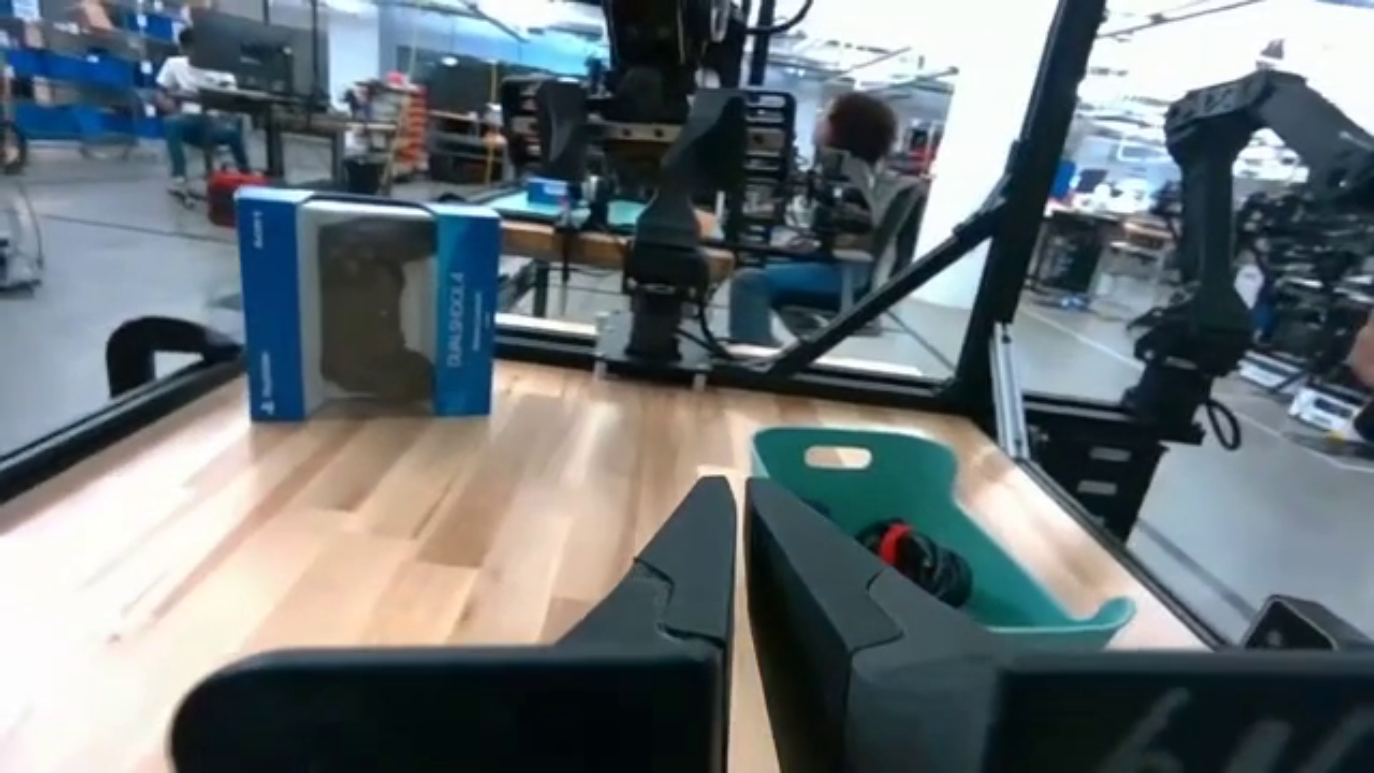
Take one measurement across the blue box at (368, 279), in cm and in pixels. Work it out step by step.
True size ≈ 15.8 cm
Opposite edges: (368, 198), (368, 400)
Apparent size = 400 − 198 = 202 px
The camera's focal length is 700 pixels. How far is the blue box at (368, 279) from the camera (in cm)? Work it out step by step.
Distance from the camera = focal length × true size / apparent size = 700 × 15.8 / 202 = 54.8 cm
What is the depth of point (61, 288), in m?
2.88
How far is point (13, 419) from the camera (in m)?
1.88
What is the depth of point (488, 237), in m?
0.54
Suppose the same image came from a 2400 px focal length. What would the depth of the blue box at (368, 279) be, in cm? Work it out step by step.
Distance from the camera = focal length × true size / apparent size = 2400 × 15.8 / 202 = 187.7 cm
